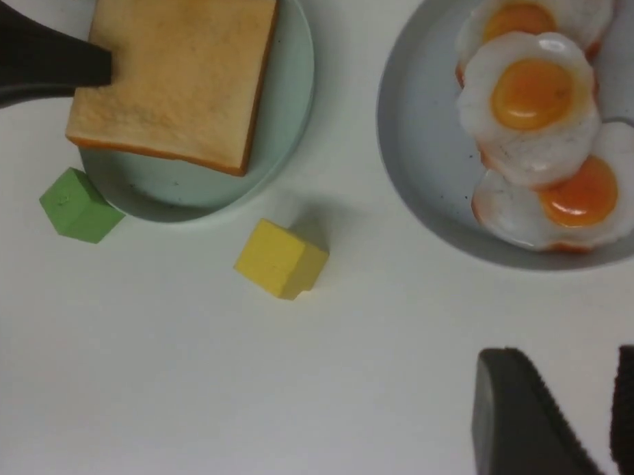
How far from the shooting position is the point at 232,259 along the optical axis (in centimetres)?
40.2

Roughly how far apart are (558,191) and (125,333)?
0.950 feet

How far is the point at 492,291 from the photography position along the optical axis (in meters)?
0.334

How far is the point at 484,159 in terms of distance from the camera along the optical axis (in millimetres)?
332

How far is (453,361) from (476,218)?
0.259ft

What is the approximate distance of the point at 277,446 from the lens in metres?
0.367

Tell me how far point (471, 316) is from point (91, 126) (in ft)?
0.872

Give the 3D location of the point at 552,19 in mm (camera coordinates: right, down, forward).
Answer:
(127, -117, 336)

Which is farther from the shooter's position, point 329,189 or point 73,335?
point 73,335

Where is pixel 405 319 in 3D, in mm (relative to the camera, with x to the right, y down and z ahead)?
(50, 47, 350)

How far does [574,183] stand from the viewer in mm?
313

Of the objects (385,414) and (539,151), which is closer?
(539,151)

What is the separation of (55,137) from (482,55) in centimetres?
32.6

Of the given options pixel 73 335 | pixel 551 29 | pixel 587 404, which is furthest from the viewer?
pixel 73 335

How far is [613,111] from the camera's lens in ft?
1.058

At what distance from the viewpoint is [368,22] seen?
0.394m

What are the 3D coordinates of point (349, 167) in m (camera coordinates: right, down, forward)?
(0.020, -0.043, 0.380)

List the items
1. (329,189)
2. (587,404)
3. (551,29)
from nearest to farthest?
1. (587,404)
2. (551,29)
3. (329,189)

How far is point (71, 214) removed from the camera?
41.6cm

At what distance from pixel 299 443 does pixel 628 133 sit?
0.804 ft

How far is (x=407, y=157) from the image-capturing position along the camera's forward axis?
14.09 inches

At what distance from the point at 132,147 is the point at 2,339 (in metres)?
0.191

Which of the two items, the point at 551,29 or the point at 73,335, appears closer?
the point at 551,29
